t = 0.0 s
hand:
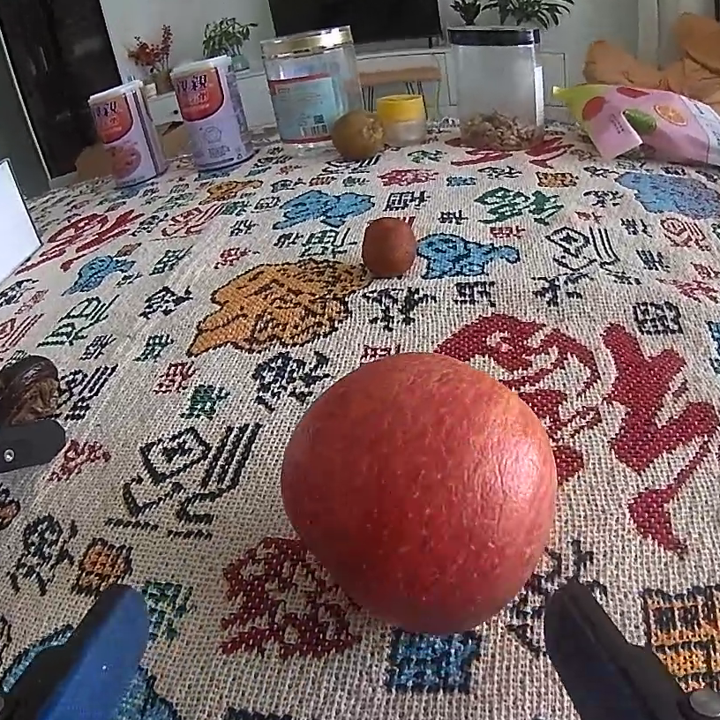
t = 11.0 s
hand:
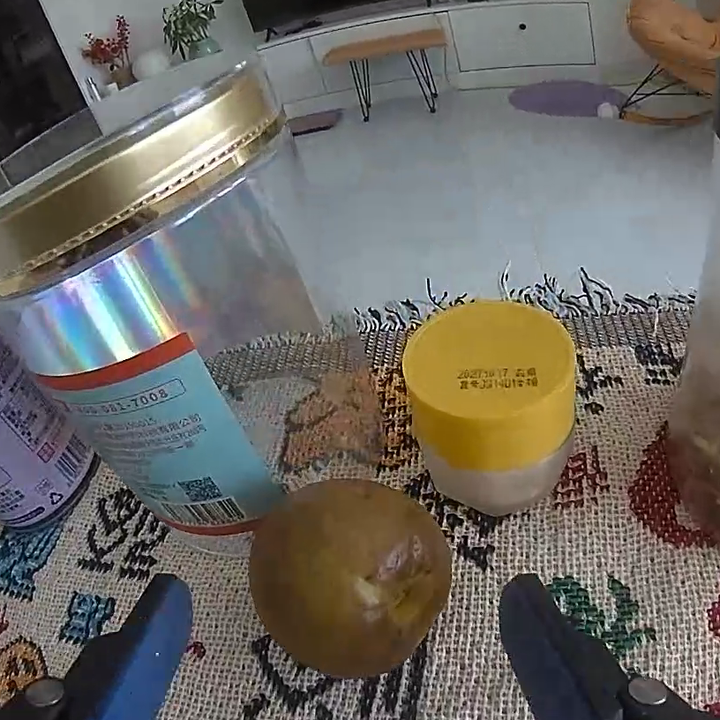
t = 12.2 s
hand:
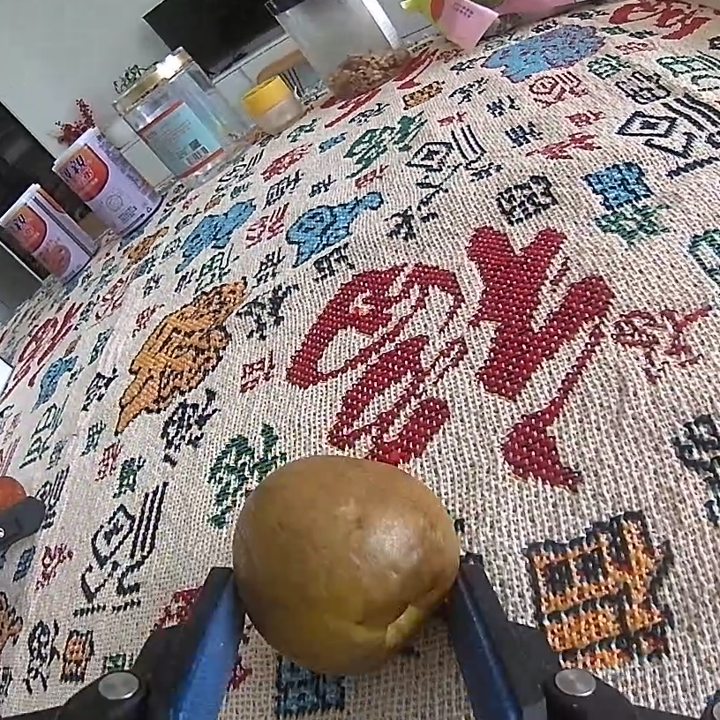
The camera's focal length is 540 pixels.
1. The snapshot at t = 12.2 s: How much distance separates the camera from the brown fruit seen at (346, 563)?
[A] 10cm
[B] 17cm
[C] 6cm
[A]
